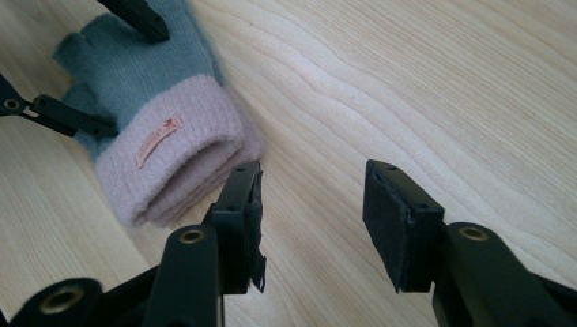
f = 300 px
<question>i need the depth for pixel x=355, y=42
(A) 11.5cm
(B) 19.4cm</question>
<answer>B</answer>
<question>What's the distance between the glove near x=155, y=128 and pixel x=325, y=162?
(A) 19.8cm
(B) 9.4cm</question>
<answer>B</answer>
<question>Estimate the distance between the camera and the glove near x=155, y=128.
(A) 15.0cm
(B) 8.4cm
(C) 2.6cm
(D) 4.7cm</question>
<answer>A</answer>
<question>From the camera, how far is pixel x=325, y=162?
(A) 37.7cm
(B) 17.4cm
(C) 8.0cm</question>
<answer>B</answer>
